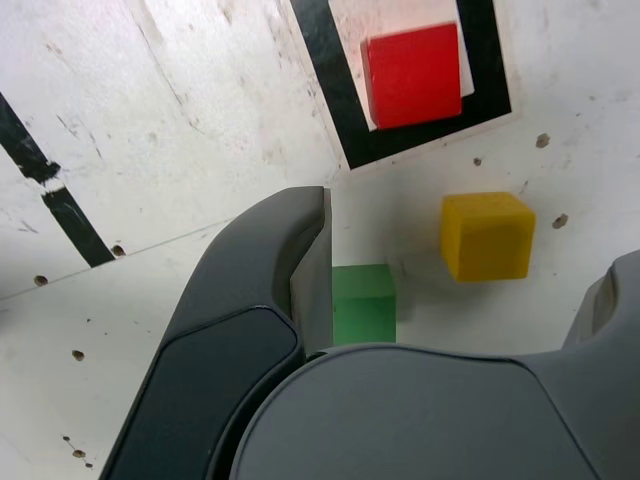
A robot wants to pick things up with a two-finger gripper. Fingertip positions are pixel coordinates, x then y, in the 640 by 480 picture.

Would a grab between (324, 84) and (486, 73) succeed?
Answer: Yes

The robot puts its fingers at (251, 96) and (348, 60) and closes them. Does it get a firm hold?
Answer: No

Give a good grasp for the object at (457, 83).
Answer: [[344, 87], [464, 64]]

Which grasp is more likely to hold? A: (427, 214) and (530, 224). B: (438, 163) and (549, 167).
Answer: A

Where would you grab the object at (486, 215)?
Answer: [[416, 233], [540, 229]]

